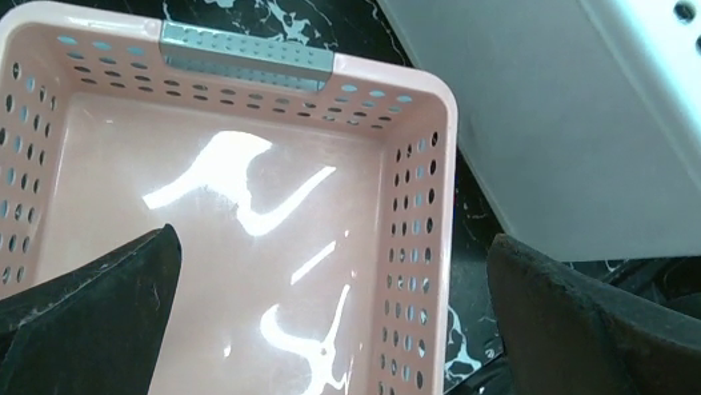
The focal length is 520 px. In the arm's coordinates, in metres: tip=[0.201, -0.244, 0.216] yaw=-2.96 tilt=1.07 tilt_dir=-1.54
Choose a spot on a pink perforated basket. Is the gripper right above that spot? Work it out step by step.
Pink perforated basket: pixel (95, 191)
Spot straight below the gripper: (260, 260)
Offset right in the image ≈ -0.095 m
Offset up in the image ≈ 0.037 m
Image right, in the arm's axes = (cos(yaw), sin(yaw)) = (cos(-2.96), sin(-2.96)) = (-0.984, -0.181)
Image up, in the arm's axes = (-sin(yaw), cos(yaw)) = (0.181, -0.984)
Move = offset right × image right + offset up × image up = -0.095 × (-0.984, -0.181) + 0.037 × (0.181, -0.984) = (0.100, -0.019) m
New position = tip + move = (0.201, -0.244) + (0.100, -0.019) = (0.301, -0.263) m
Length of the move = √(0.100² + (-0.019)²) = 0.102 m
Lined up (within 0.02 m)? 0.102 ≥ 0.02, so no
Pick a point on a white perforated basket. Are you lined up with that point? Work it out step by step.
White perforated basket: pixel (587, 56)
Spot straight below the gripper: (260, 260)
Offset right in the image ≈ 0.117 m
Offset up in the image ≈ 0.082 m
Image right, in the arm's axes = (cos(yaw), sin(yaw)) = (cos(-2.96), sin(-2.96)) = (-0.984, -0.181)
Image up, in the arm's axes = (-sin(yaw), cos(yaw)) = (0.181, -0.984)
Move = offset right × image right + offset up × image up = 0.117 × (-0.984, -0.181) + 0.082 × (0.181, -0.984) = (-0.100, -0.102) m
New position = tip + move = (0.201, -0.244) + (-0.100, -0.102) = (0.101, -0.346) m
Length of the move = √((-0.100)² + (-0.102)²) = 0.143 m
Lined up (within 0.02 m)? 0.143 ≥ 0.02, so no
